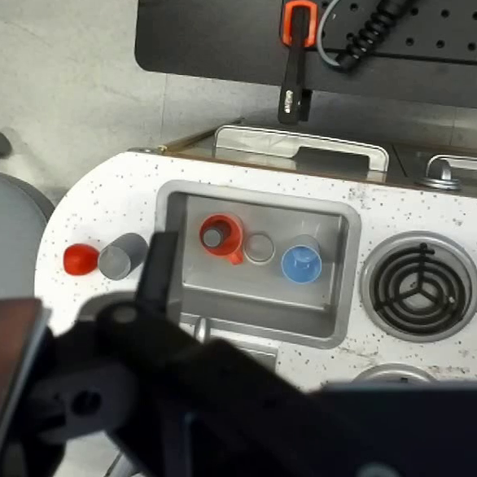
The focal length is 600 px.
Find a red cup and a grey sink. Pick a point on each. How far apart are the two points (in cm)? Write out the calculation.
Red cup: pixel (234, 236), depth ≈ 74.7 cm
Grey sink: pixel (251, 303), depth ≈ 79.7 cm
Offset in the image plane ≈ 9.6 cm
Depth offset = 79.7 - 74.7 = 5.0 cm
Straight-line distance = sqrt(offset in the image plane^2 + depth offset^2) = sqrt(9.6^2 + 5.0^2) = 10.8 cm
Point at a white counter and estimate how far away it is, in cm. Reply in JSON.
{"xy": [407, 210], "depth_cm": 68.0}
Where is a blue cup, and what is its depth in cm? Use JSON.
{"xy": [301, 264], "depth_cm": 71.0}
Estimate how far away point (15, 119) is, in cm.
143.4
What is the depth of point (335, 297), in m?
0.743
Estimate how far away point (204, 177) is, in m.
0.742
